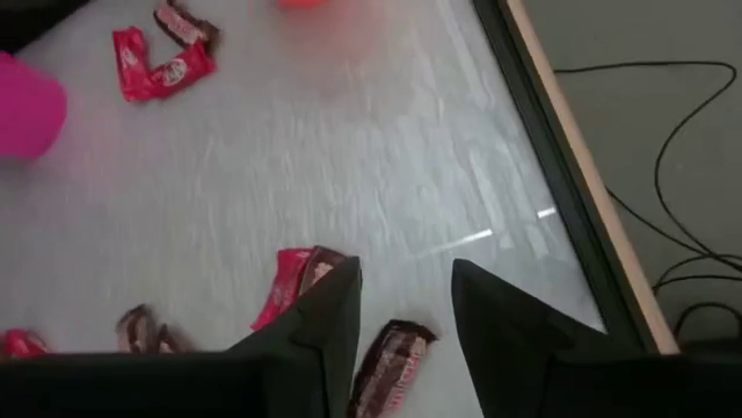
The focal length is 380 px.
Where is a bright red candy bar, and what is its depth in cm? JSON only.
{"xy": [179, 73], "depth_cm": 40.1}
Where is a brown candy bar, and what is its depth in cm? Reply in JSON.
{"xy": [398, 348], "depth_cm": 26.5}
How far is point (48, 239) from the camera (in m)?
0.456
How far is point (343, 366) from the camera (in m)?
0.082
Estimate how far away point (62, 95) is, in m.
0.481
